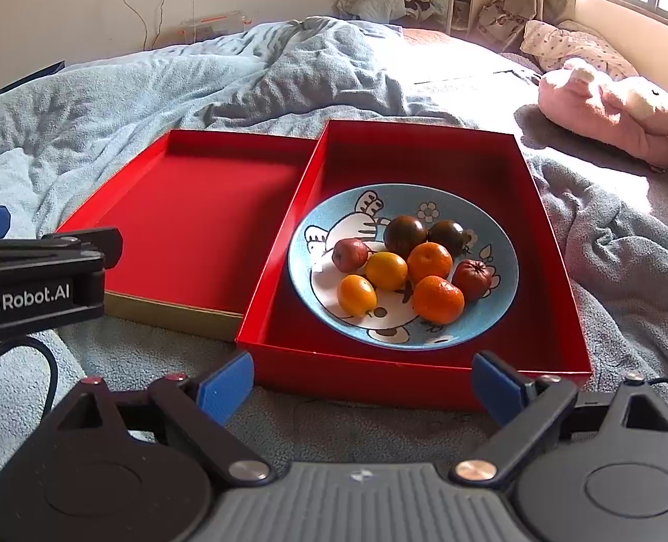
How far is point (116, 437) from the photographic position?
0.061 metres

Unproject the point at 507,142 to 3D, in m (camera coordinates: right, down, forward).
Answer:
(0.208, -0.156, 0.414)

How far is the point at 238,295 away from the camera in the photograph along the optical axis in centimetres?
32.0

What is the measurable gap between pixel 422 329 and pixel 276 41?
1.077 m

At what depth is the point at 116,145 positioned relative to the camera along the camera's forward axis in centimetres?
54.6

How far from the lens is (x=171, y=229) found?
39.0cm

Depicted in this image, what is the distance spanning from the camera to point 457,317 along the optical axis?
0.954 ft

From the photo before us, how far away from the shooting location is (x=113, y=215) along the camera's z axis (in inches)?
15.79

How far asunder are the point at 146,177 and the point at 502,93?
86.3 cm

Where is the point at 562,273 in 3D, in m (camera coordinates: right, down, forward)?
(0.178, 0.002, 0.263)

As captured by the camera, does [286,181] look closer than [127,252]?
No

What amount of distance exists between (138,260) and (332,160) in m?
0.254

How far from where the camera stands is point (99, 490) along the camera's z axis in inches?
1.81

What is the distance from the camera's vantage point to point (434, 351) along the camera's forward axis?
0.272 metres

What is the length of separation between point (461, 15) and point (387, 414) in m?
2.382

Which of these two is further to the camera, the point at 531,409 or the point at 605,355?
the point at 605,355

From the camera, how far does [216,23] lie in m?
1.586

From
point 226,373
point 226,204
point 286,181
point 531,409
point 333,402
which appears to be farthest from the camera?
point 286,181

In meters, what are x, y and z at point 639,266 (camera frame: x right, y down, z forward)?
(0.301, -0.003, 0.293)

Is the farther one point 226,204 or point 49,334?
point 226,204

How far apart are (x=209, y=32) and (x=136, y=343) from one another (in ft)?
6.219

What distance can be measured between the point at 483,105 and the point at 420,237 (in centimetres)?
61.9

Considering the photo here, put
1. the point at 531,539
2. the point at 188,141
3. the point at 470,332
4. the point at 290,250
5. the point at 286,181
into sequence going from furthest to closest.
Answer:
the point at 188,141 > the point at 286,181 > the point at 290,250 > the point at 470,332 > the point at 531,539
